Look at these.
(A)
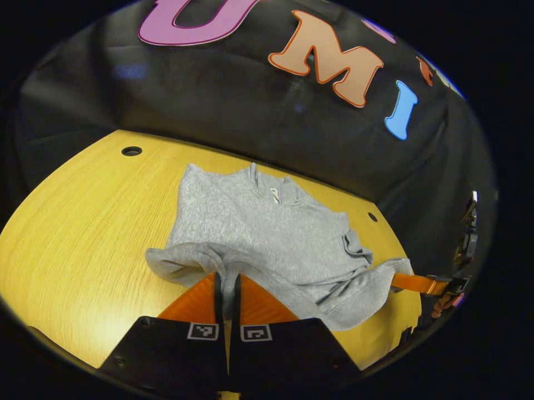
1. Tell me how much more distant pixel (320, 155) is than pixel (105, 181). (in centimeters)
Close to 27.8cm.
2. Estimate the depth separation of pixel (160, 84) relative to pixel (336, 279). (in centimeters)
About 5.6cm.
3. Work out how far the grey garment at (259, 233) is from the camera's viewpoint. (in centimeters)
About 27.1cm.
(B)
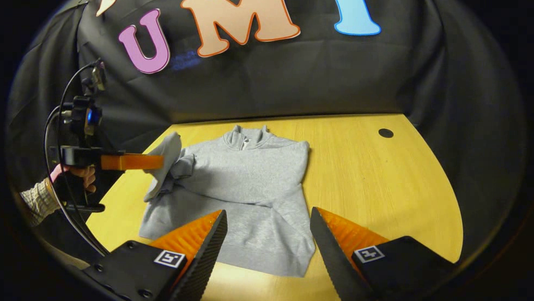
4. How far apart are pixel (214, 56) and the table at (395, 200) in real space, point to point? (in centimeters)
Roughly 73.7cm in a straight line.
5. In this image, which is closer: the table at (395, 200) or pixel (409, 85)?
The table at (395, 200).
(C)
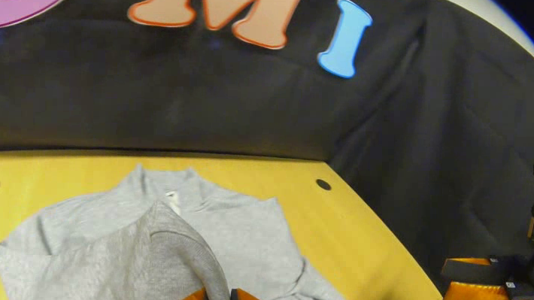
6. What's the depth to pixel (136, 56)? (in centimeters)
Somewhere near 33.9cm.
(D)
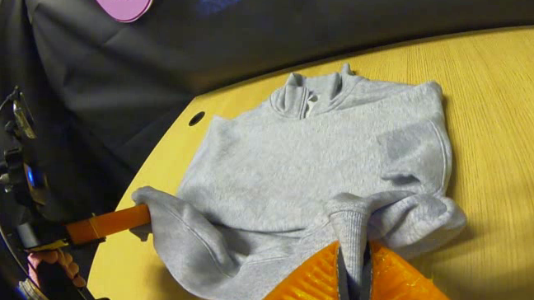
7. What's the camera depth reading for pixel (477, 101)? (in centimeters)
Depth: 24.3cm.
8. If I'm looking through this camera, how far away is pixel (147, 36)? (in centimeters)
Maybe 60.9cm.
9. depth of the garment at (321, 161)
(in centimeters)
The camera is 30.2cm from the garment at (321, 161).
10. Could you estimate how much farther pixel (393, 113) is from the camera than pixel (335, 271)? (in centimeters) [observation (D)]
Around 17.8cm deeper.
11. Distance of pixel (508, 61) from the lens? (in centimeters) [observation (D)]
25.0cm or so.
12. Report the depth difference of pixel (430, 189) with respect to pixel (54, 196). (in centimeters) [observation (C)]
Roughly 30.9cm farther from the camera.
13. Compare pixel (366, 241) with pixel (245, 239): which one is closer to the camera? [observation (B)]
Pixel (366, 241) is closer to the camera.
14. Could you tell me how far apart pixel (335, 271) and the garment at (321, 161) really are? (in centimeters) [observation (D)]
Roughly 20.4cm.
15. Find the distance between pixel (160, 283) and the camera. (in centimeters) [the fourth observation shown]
It's roughly 31.7cm from the lens.
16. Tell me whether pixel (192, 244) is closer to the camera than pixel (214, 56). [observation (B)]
Yes.
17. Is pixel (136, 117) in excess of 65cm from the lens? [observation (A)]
No.
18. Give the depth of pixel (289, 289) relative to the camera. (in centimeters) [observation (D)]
Roughly 9.7cm.
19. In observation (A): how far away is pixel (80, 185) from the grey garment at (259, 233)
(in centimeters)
The distance is about 35.3cm.
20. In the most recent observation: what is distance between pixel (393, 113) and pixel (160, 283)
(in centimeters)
I get 41.5cm.
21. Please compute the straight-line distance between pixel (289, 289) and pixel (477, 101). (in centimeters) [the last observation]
Roughly 31.7cm in a straight line.
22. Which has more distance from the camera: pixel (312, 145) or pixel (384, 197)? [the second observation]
Looks like pixel (312, 145).
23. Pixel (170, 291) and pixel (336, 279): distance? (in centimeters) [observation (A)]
~24.4cm
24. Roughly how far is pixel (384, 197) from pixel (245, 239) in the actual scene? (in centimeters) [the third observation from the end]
~31.2cm
